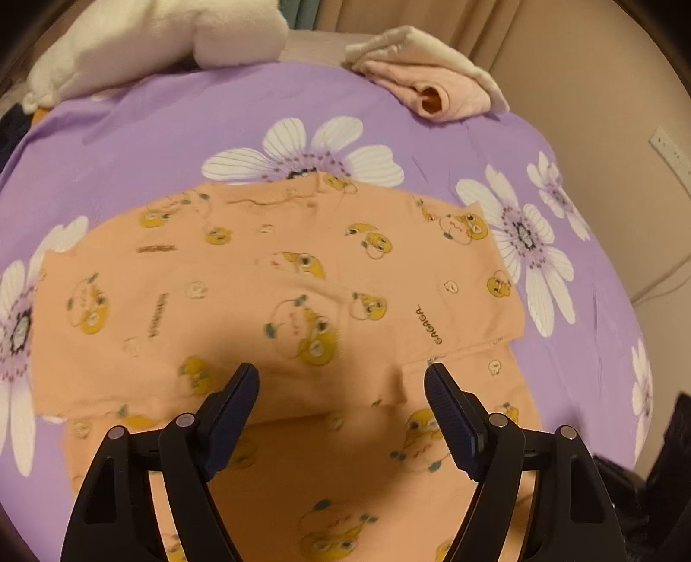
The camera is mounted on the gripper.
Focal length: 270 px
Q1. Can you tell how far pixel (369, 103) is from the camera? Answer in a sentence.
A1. The depth is 31.8 cm.

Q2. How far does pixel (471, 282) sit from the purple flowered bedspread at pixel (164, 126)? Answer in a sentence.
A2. It's about 41.0 cm.

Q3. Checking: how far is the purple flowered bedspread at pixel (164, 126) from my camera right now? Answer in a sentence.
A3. The purple flowered bedspread at pixel (164, 126) sits about 23.6 cm away.

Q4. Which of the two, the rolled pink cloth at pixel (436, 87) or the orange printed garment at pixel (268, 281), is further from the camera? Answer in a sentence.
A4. The rolled pink cloth is further.

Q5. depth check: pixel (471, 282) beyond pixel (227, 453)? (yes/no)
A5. Yes

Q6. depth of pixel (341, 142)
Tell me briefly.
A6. 28.9 cm or so.

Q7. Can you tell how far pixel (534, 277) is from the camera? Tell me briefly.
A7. Roughly 26.2 cm.

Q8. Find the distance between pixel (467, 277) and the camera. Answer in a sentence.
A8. That's 21.9 cm.

